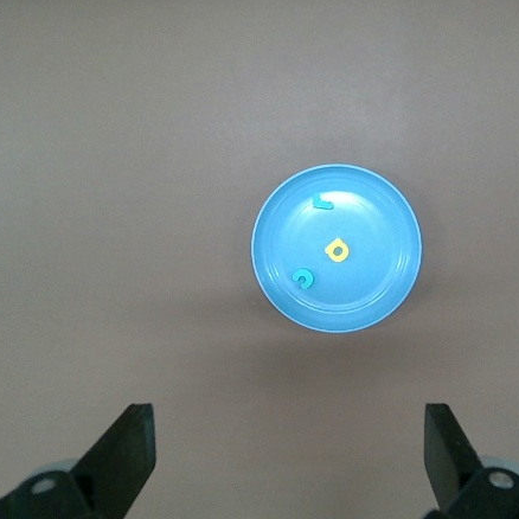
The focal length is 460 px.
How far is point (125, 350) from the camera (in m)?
0.575
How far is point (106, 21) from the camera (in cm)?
53.8
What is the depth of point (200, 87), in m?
0.544
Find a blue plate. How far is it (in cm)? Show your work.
Position in the image: (335, 245)
Endpoints: (251, 248), (421, 248)
Apparent size = 421 - 251 = 170 px
Actual size ≈ 19.9 cm
Distance from the camera = focal length * actual size / apparent size = 460 * 19.9 / 170 = 53.8 cm
